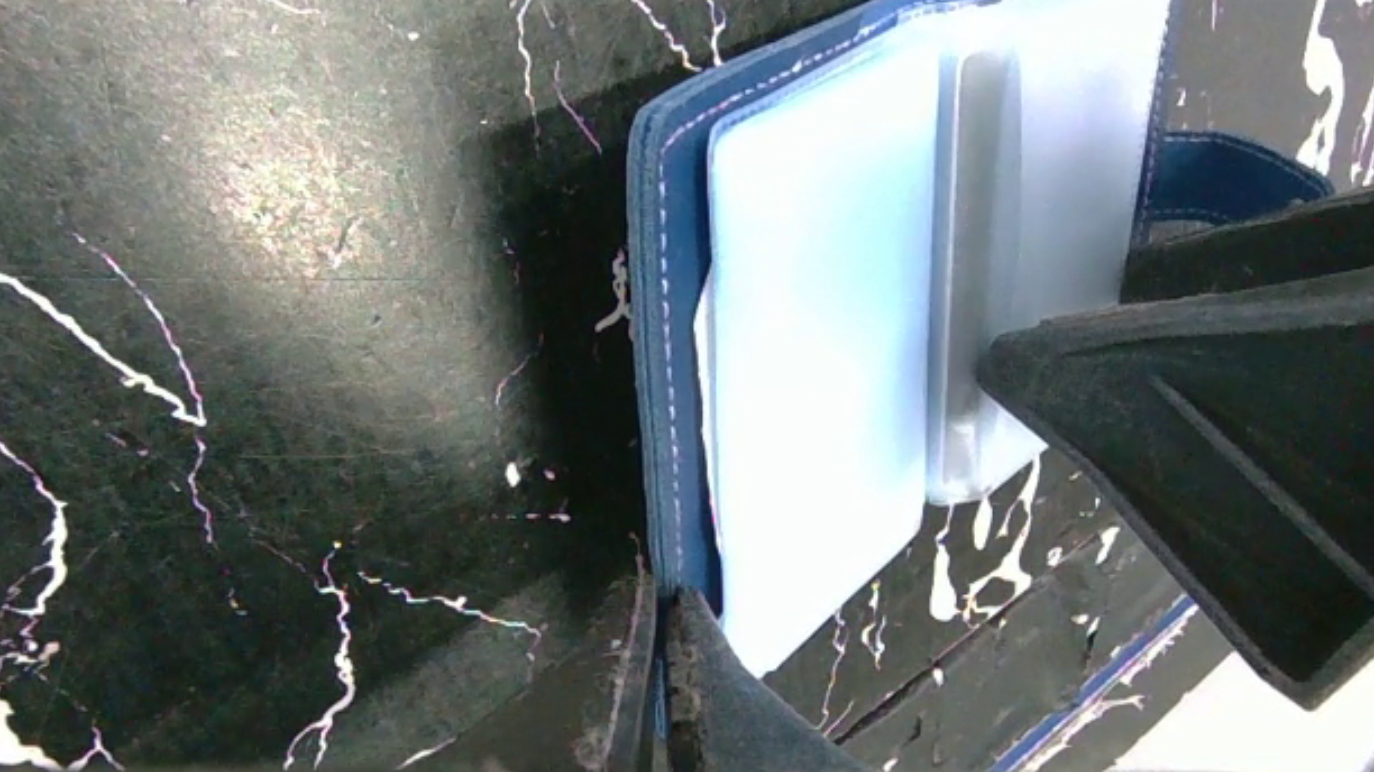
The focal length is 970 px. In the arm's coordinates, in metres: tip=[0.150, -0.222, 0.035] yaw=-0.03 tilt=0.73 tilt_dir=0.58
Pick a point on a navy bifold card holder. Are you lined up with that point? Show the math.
Navy bifold card holder: at (903, 178)
Where the gripper would land if lowered straight down: (583, 536)
Gap right in the image: about 0.047 m
Gap up in the image: about 0.056 m
Image right, in the arm's axes = (cos(yaw), sin(yaw)) = (cos(-0.03), sin(-0.03)) = (1.000, -0.030)
Image up, in the arm's axes = (-sin(yaw), cos(yaw)) = (0.030, 1.000)
Move = gap right * image right + gap up * image up = 0.047 * (1.000, -0.030) + 0.056 * (0.030, 1.000) = (0.049, 0.055) m
Goal = tip + move = (0.150, -0.222) + (0.049, 0.055) = (0.199, -0.167) m
Length of the move = sqrt(0.049^2 + 0.055^2) = 0.074 m
Lined up (within 0.02 m)? 0.074 >= 0.02, so no
